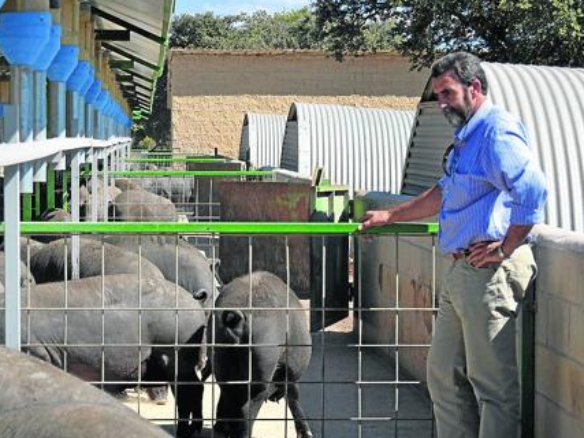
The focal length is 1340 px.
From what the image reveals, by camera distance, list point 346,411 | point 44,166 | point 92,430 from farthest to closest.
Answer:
point 346,411, point 44,166, point 92,430

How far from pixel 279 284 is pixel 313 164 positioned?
1613 centimetres

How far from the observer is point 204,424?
966cm

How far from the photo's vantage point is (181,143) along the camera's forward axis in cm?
4603

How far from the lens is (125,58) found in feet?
74.8

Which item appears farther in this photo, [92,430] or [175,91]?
[175,91]

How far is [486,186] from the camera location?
5985 mm

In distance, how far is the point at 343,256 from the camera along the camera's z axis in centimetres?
864

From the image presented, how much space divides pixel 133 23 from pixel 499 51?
1702 centimetres

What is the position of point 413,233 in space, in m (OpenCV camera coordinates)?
(0.63, 0.07, 6.96)

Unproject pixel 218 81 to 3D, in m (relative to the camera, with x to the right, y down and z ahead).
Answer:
(-2.51, -4.68, 45.55)

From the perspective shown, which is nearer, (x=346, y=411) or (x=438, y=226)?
(x=438, y=226)

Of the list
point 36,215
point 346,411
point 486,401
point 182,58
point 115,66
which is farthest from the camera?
point 182,58

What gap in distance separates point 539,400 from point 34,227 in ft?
8.70

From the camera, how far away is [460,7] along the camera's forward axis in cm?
3078

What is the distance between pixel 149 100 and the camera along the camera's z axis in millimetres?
40992

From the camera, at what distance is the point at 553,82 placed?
12317mm

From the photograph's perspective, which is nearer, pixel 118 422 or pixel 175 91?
pixel 118 422

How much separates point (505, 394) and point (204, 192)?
16.8m

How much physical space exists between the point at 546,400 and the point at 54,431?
317 centimetres

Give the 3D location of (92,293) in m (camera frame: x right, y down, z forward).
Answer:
(-1.33, 0.50, 8.90)

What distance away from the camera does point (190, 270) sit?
42.0 ft

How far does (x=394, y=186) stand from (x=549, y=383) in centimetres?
1939
